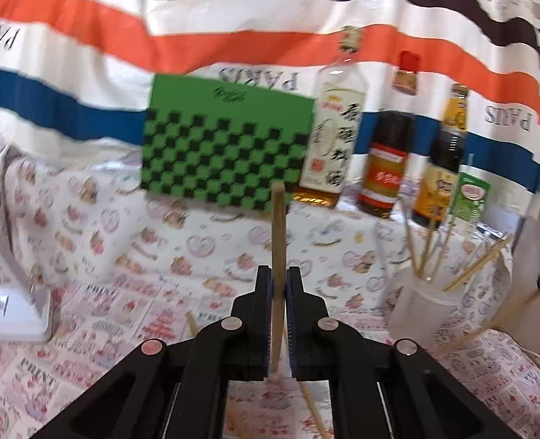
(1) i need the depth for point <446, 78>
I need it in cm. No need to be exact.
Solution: Roughly 29 cm.
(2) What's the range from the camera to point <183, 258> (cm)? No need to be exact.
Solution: Around 32 cm.
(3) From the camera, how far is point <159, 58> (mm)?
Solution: It's about 266 mm away.
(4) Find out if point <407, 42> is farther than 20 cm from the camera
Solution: Yep
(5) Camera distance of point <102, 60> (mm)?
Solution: Somewhere near 229 mm.
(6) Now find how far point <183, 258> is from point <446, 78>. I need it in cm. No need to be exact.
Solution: About 47 cm.
